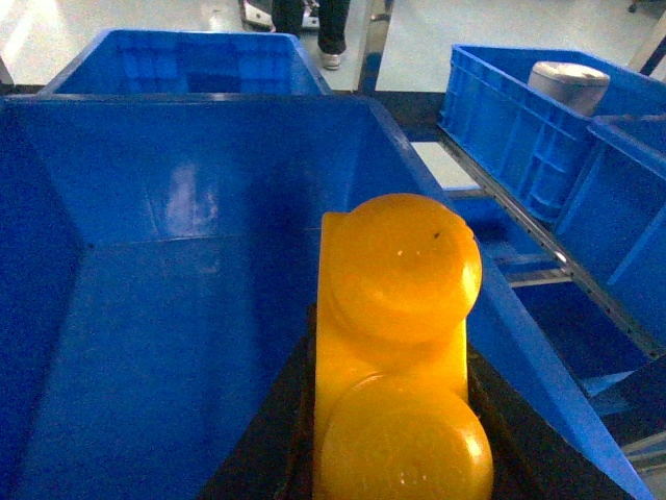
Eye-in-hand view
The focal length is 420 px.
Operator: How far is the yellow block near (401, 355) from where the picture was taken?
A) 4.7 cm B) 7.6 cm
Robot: B
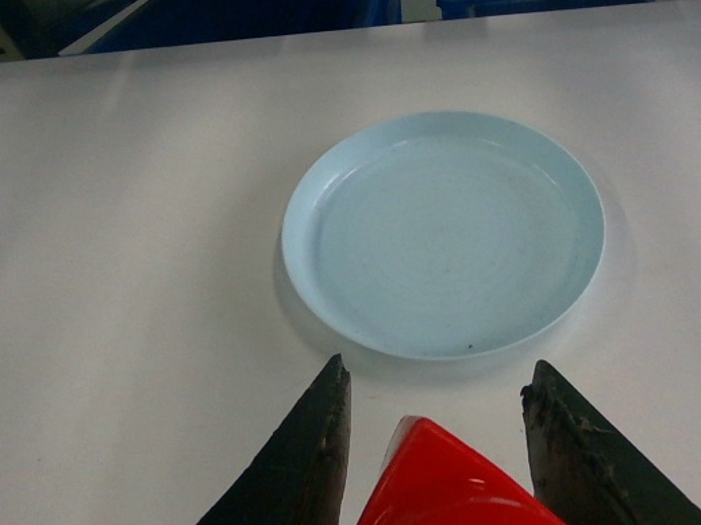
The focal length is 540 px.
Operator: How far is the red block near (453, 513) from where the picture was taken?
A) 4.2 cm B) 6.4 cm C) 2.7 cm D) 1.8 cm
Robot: B
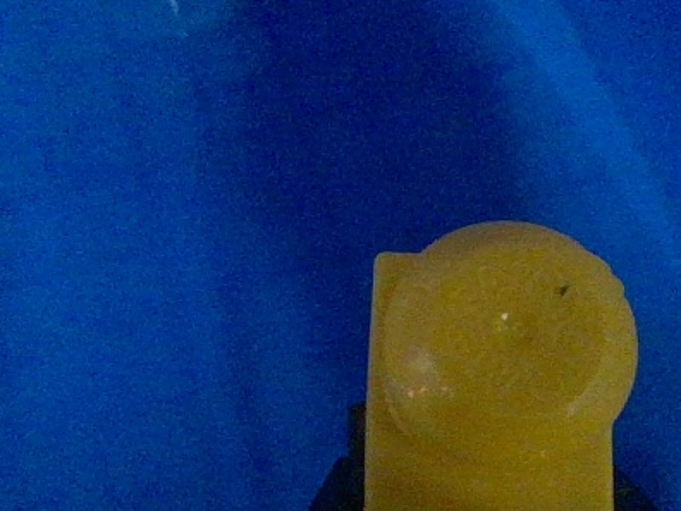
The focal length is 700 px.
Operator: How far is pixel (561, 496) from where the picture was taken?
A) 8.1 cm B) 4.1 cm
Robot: A
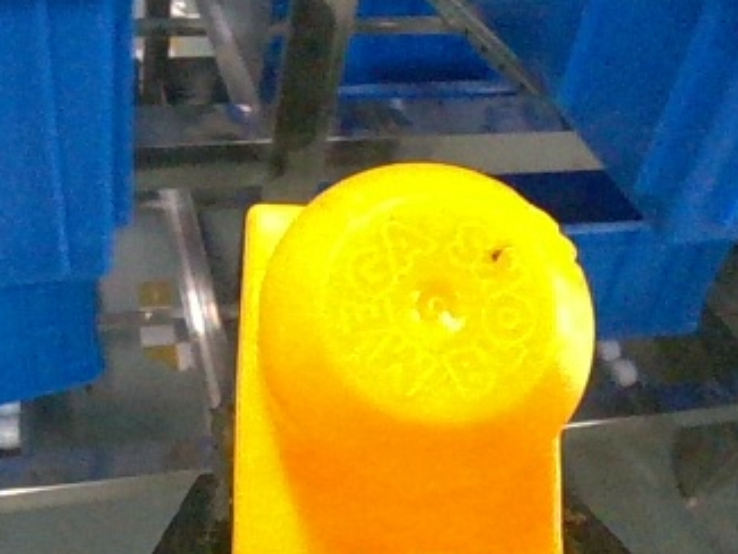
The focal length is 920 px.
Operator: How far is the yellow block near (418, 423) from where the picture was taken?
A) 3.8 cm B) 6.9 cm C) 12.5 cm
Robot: B
